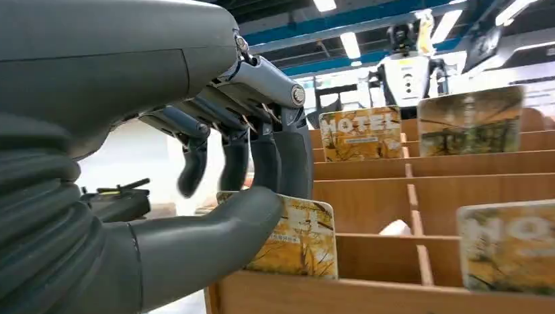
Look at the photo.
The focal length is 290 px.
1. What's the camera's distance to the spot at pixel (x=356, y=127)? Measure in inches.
Around 6.7in
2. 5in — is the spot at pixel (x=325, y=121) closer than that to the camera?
No
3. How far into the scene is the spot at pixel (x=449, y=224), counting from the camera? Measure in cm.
Around 14.1cm
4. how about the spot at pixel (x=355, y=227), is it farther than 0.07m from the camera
Yes
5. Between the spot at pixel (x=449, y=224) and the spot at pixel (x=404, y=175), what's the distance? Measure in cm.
Around 3.3cm
